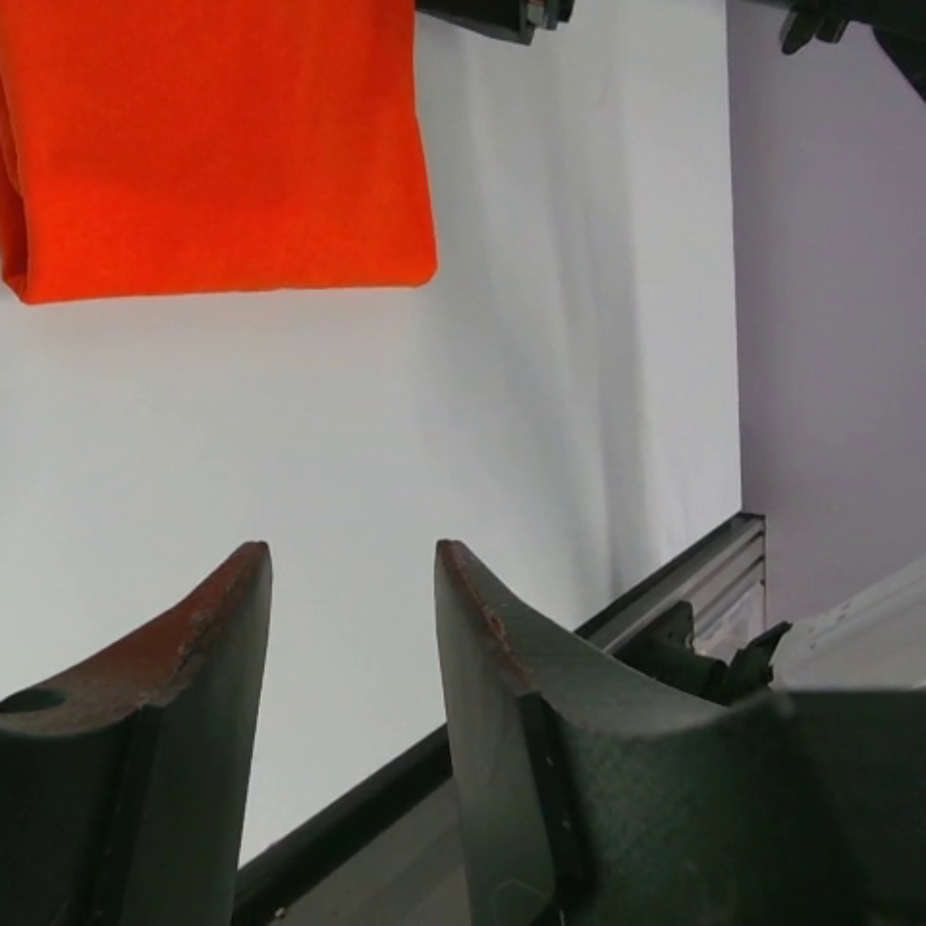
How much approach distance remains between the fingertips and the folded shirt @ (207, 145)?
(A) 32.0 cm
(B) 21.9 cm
B
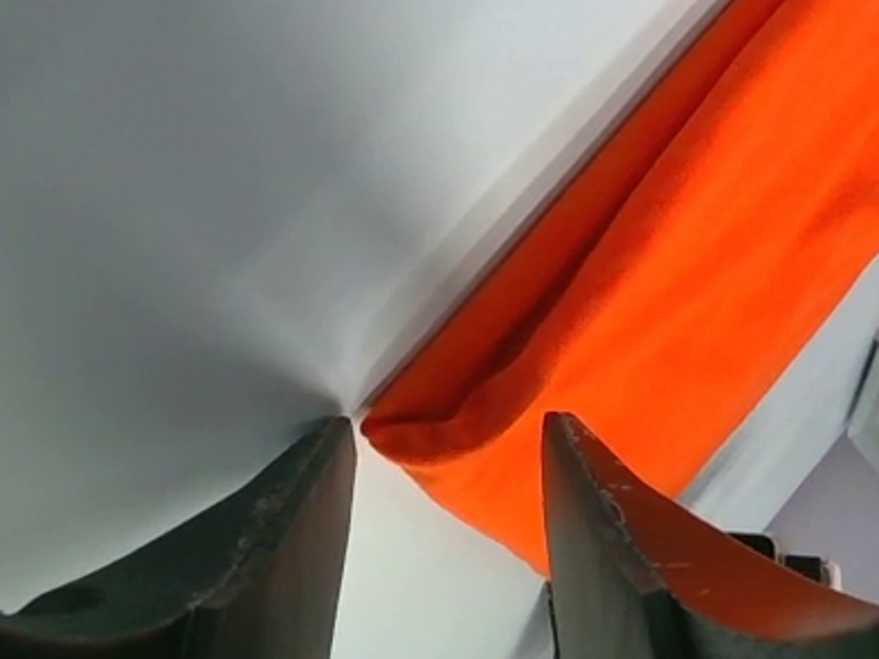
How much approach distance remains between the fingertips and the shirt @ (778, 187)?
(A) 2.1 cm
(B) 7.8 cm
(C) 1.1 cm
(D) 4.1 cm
B
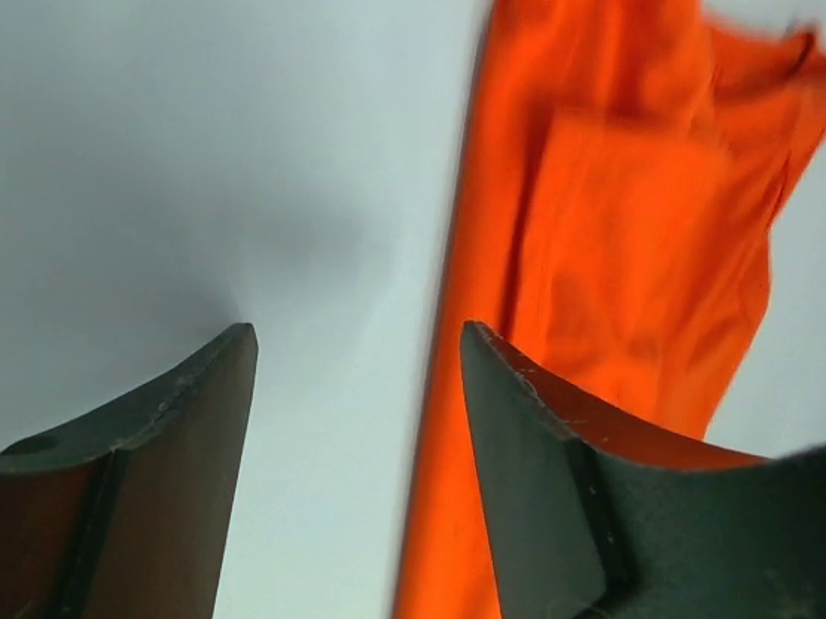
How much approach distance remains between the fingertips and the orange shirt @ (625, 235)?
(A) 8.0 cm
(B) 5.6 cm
B
